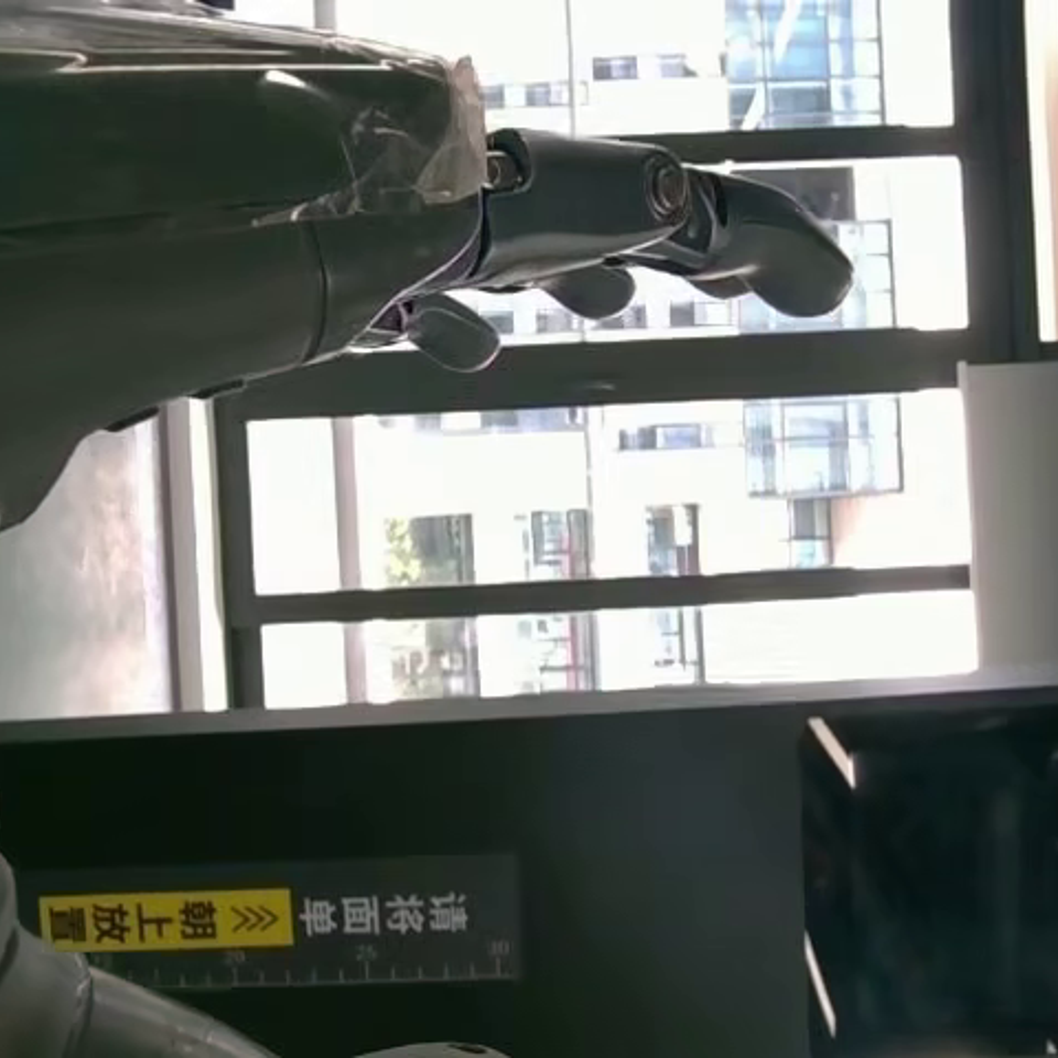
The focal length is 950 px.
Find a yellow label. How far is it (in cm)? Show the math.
Position in the image: (104, 920)
Endpoints: (40, 925), (291, 918)
Size in the image = sqrt((291 - 40)^2 + (925 - 918)^2) = 251 px
True size: about 8.2 cm
Depth = focal length * true size / size in the image = 950 * 8.2 / 251 = 31.0 cm
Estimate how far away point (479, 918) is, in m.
0.308
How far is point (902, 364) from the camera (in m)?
1.945
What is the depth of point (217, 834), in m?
0.307
